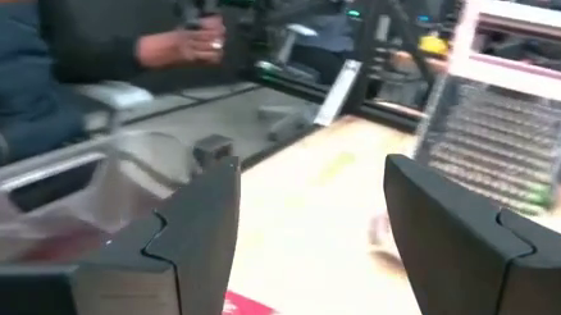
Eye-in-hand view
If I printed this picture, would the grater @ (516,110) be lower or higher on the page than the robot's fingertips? higher
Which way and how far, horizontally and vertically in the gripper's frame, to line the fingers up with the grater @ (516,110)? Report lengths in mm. 182 mm right; 67 mm down
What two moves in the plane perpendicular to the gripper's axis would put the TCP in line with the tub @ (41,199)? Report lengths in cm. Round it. 17 cm left; 10 cm down
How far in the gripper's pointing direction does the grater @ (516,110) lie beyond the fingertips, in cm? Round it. 22 cm
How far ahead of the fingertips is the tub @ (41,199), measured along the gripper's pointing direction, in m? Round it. 0.14 m
